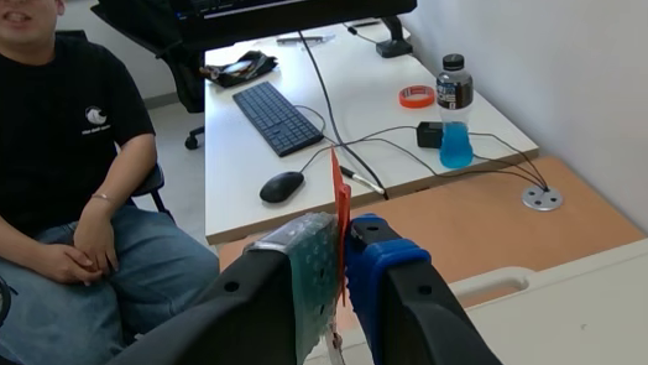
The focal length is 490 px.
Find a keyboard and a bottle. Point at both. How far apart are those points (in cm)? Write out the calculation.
Keyboard: at (276, 119), depth ≈ 121.4 cm
Bottle: at (454, 82), depth ≈ 87.1 cm
Offset in the image plane ≈ 40.0 cm
Depth offset = 121.4 − 87.1 = 34.3 cm
Distance = √(offset in the image plane² + depth offset²) = √(40.0² + 34.3²) = 52.7 cm
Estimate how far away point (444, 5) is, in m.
1.321
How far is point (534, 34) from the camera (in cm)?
95.1
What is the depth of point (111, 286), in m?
1.124
